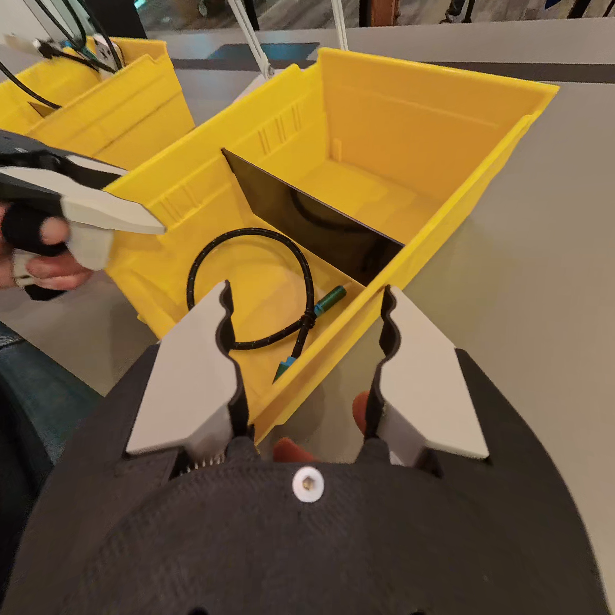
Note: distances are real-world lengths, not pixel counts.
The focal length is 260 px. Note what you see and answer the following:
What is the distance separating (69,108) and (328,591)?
1.514 ft

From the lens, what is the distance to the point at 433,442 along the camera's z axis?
6.1 centimetres

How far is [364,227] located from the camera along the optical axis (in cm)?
16.8

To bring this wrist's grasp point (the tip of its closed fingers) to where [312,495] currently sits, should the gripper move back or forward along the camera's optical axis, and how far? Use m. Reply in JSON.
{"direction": "back", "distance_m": 0.101}

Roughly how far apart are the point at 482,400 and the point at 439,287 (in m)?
0.17

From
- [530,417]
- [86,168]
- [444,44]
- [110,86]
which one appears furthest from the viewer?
[444,44]

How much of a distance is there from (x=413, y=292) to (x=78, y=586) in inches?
9.23

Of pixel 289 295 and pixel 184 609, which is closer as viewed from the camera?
pixel 184 609

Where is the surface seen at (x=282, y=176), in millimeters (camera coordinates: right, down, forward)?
(-28, -149, 292)

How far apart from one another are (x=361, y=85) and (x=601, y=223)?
0.25 meters

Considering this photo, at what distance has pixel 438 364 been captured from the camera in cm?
8.1

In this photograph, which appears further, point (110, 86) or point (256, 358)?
point (110, 86)

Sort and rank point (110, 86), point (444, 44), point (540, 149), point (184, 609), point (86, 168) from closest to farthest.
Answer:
point (184, 609) < point (86, 168) < point (540, 149) < point (110, 86) < point (444, 44)

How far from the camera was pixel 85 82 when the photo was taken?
43.5 cm

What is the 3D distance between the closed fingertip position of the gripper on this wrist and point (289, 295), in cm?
9.1

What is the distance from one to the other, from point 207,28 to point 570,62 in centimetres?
402.2

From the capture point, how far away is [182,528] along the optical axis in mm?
44

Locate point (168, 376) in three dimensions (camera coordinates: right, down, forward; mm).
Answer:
(-41, 20, 76)

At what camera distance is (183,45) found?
645mm

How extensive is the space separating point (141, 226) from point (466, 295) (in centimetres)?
25.7

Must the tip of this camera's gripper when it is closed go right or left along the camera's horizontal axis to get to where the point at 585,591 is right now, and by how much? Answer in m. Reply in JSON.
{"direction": "right", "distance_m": 0.044}

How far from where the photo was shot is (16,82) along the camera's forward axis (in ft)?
1.04

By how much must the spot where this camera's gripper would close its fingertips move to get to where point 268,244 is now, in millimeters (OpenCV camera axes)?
(-42, -52, 123)

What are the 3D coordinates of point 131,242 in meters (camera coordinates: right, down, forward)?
(-0.149, -0.055, 0.218)

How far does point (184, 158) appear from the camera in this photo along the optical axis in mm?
220

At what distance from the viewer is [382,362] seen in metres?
0.08

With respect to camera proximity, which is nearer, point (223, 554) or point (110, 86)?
point (223, 554)
